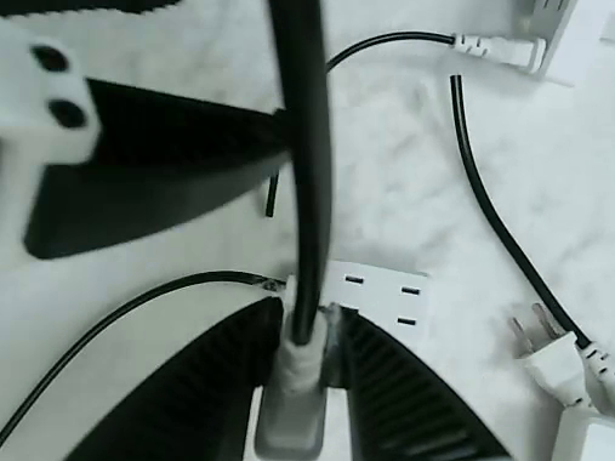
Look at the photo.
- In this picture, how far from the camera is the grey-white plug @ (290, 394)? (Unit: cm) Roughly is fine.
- 12 cm.
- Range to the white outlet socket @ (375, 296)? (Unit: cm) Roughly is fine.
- 22 cm.
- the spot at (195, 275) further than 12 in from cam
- No.
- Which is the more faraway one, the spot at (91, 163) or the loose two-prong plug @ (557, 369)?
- The loose two-prong plug @ (557, 369).
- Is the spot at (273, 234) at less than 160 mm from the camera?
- No.
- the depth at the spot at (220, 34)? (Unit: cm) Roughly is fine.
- 26 cm.
